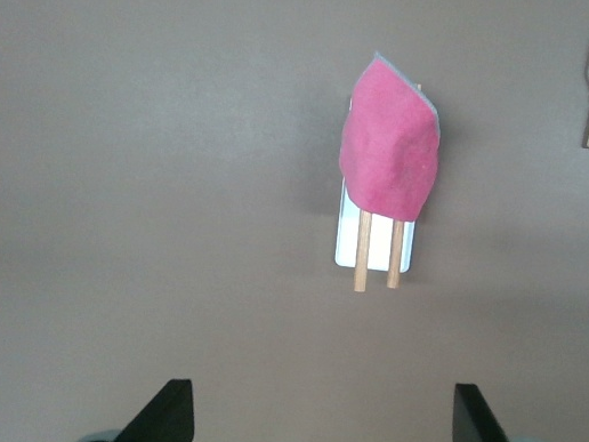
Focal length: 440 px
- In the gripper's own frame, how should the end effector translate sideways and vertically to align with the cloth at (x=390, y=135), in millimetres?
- It's 50 millimetres right and 145 millimetres up in the gripper's frame.
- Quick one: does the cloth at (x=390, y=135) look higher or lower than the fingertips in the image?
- In the image, the cloth at (x=390, y=135) appears higher than the fingertips.
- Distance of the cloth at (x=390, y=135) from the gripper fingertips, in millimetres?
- The cloth at (x=390, y=135) is 349 millimetres away.
